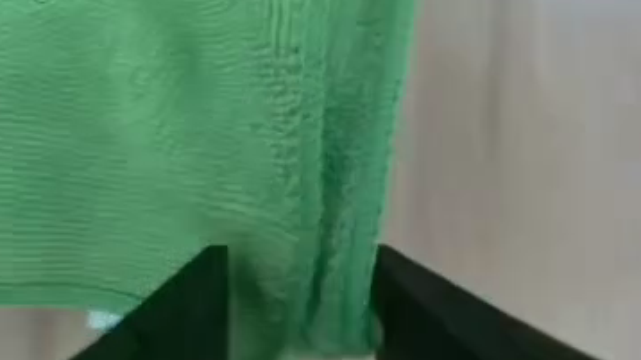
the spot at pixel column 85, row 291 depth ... 11.8 centimetres
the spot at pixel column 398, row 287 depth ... 8.9 centimetres
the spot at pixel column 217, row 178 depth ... 12.2 centimetres
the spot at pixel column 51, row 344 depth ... 12.4 centimetres
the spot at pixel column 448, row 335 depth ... 7.4 centimetres
